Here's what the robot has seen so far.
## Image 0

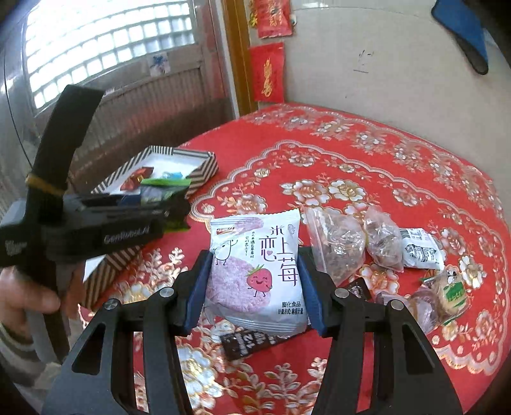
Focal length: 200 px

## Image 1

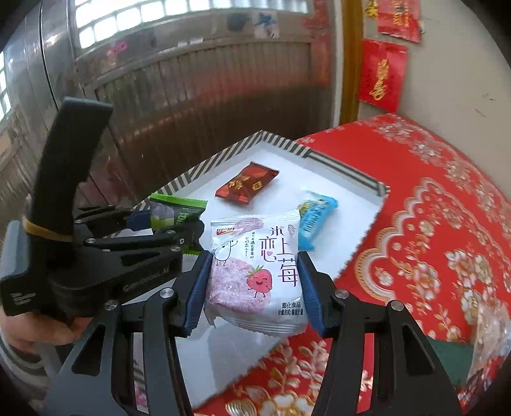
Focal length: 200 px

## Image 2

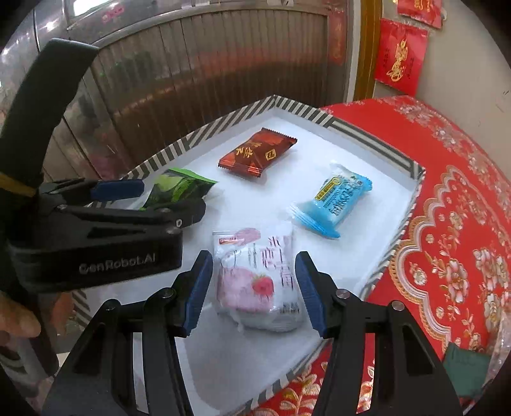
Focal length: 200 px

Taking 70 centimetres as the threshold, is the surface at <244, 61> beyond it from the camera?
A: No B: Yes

A: No

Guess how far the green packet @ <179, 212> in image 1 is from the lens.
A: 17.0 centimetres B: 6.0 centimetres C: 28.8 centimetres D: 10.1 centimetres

A: 17.0 centimetres

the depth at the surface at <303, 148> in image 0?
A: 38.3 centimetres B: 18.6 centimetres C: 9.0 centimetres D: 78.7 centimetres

A: 38.3 centimetres

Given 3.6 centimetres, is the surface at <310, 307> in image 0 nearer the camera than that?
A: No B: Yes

A: No

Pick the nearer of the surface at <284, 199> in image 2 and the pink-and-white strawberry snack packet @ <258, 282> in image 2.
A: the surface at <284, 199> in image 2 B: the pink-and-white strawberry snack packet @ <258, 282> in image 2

B: the pink-and-white strawberry snack packet @ <258, 282> in image 2

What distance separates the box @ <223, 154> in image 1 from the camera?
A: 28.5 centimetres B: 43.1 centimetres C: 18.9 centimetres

A: 28.5 centimetres

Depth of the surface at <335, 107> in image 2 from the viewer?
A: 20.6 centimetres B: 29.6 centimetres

B: 29.6 centimetres

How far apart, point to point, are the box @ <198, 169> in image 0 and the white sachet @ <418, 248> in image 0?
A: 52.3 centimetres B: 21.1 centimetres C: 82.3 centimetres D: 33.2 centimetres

D: 33.2 centimetres

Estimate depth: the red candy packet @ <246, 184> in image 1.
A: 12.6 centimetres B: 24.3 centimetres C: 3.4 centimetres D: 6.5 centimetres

B: 24.3 centimetres

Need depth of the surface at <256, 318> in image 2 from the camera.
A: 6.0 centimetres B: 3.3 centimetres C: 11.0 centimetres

C: 11.0 centimetres

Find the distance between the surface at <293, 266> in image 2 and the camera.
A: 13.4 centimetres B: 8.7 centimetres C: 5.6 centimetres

A: 13.4 centimetres

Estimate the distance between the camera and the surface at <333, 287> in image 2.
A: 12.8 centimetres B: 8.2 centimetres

B: 8.2 centimetres

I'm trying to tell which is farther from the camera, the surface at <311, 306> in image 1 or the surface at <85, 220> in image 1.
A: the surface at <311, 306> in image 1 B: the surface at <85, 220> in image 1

B: the surface at <85, 220> in image 1

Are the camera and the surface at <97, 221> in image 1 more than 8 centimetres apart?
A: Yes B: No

A: Yes

